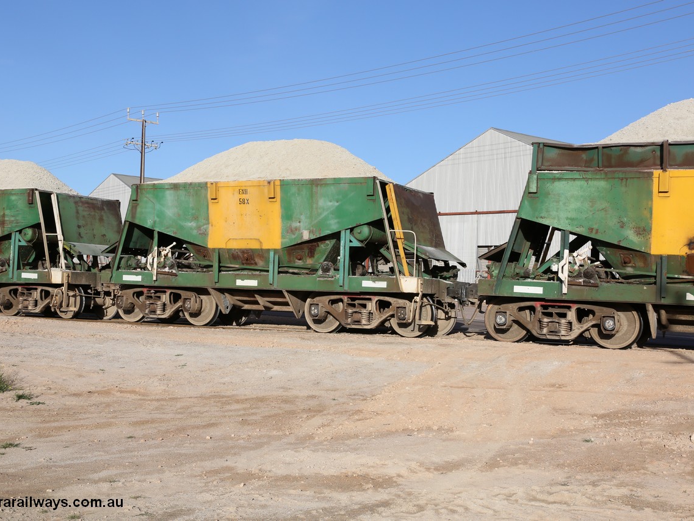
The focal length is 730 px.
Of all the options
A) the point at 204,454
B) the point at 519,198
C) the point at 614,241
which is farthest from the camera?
the point at 519,198

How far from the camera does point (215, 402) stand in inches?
330

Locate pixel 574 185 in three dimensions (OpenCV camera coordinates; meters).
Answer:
(4.17, -1.38, 13.39)

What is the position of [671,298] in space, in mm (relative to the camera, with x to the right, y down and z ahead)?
(5545, 646, 12513)

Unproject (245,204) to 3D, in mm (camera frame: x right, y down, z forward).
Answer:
(-2252, -1234, 16140)

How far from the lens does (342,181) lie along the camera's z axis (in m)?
15.2

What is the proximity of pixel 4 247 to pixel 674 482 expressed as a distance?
1802 centimetres

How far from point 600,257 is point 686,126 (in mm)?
38219

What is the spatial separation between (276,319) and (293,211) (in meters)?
5.44

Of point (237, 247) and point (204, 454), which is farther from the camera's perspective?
point (237, 247)

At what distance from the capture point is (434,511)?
470 cm

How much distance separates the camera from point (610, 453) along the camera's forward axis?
6.16 m

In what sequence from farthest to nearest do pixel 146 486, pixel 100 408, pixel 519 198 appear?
pixel 519 198
pixel 100 408
pixel 146 486

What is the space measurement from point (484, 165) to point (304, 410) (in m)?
29.0

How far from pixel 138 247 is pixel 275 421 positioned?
448 inches

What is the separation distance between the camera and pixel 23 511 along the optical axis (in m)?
4.51

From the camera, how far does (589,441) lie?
6.57 m

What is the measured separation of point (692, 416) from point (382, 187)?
28.2 feet

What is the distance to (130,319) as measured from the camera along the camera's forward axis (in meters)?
17.6

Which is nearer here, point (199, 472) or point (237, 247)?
point (199, 472)

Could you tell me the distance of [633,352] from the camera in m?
12.0

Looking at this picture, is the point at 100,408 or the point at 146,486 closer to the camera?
the point at 146,486

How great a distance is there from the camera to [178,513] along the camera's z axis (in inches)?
180
